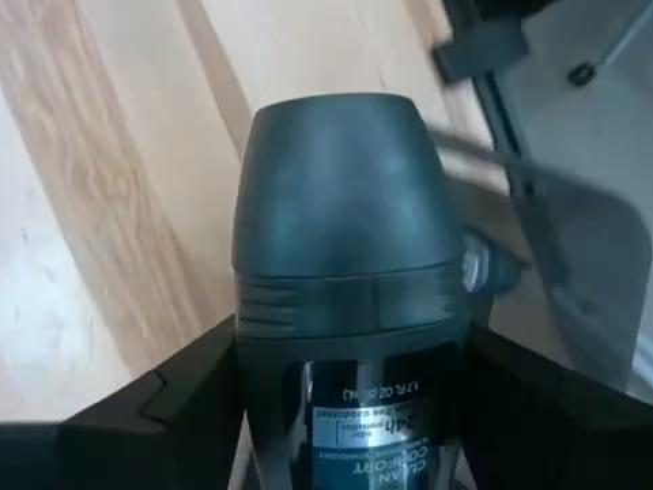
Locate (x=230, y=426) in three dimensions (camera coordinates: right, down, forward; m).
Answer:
(-0.019, 0.035, 0.084)

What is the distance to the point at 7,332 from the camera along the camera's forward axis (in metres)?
0.198

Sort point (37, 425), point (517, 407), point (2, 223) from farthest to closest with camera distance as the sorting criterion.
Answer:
point (2, 223)
point (517, 407)
point (37, 425)

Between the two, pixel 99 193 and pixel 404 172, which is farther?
pixel 99 193

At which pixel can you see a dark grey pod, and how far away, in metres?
(347, 232), 0.081 metres

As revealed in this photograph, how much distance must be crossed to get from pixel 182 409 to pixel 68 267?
0.589 feet

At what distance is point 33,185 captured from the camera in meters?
0.204

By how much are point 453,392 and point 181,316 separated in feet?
0.548

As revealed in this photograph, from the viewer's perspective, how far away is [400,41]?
0.852 feet

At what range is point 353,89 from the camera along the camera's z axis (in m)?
0.252

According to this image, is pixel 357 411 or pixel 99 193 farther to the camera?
pixel 99 193

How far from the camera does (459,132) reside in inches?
10.58

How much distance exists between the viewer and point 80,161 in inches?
8.28

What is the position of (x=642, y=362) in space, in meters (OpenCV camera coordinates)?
(0.149, 0.056, 0.212)

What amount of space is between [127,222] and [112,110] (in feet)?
0.185

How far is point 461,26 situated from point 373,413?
0.258 m

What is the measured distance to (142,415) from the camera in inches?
2.27

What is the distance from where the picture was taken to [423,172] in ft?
0.291
